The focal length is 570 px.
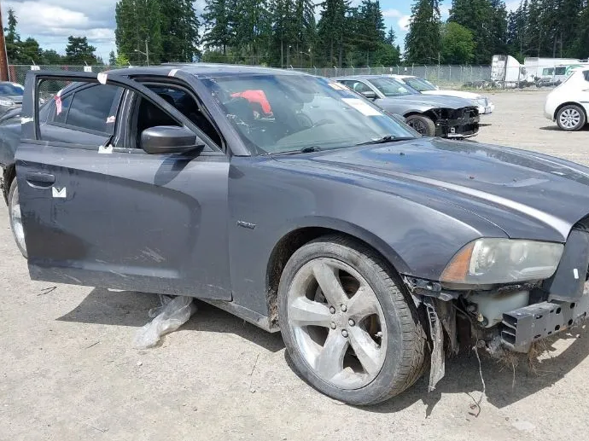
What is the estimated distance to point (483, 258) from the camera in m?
2.30

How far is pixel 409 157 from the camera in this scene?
3.20 meters

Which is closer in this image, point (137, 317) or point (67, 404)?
point (67, 404)

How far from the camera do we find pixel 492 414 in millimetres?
2701

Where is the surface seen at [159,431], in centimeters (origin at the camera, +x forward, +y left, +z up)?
(267, 62, -97)

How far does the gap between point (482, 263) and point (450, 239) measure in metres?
0.16

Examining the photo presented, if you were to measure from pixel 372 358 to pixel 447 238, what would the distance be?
711mm

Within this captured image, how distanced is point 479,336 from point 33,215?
2827 mm

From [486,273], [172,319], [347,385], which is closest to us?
[486,273]

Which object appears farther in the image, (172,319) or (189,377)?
(172,319)

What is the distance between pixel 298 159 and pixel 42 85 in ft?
7.14

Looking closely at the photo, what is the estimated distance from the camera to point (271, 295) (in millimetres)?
3044

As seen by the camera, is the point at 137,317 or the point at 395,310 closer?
the point at 395,310

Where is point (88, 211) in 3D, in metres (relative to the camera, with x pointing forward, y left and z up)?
(3.52, 1.27, 0.06)

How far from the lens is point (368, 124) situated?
3835 millimetres

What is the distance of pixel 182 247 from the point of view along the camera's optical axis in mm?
3255

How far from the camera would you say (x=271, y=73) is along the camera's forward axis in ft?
12.6

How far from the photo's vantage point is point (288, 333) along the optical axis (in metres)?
2.97

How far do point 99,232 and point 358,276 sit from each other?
1.76 m

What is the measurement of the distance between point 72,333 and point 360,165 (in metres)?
2.20

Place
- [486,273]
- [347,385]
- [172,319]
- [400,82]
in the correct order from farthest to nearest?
[400,82] → [172,319] → [347,385] → [486,273]

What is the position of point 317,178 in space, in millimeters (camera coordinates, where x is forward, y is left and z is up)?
(2761, -111, 204)

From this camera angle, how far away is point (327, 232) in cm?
279
